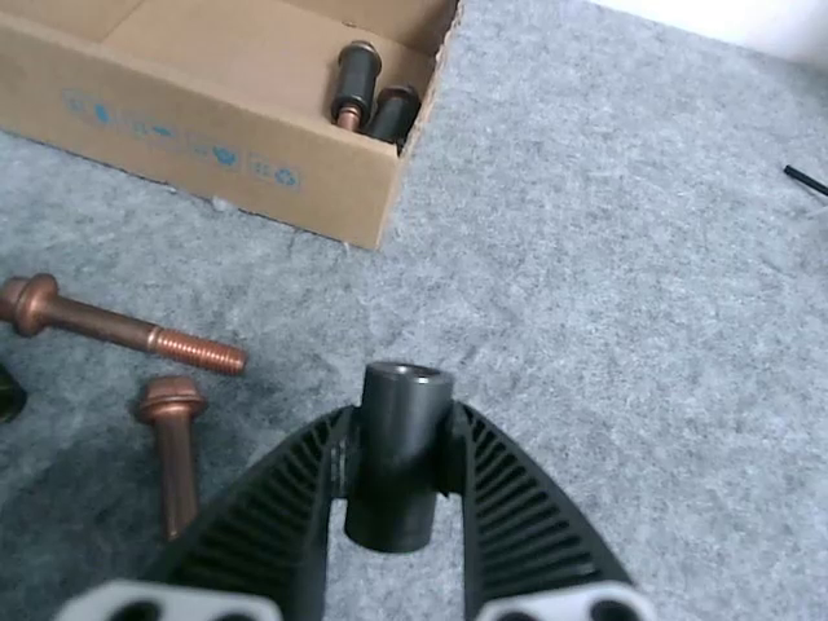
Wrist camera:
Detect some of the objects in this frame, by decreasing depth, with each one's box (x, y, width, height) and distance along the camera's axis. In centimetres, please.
thin black rod: [784, 166, 44, 31], 32.7 cm
copper bolt: [336, 105, 25, 27], 25.7 cm
cardboard box: [0, 0, 457, 248], 19.1 cm
copper bolt: [0, 274, 247, 101], 17.9 cm
copper bolt: [137, 376, 70, 165], 17.2 cm

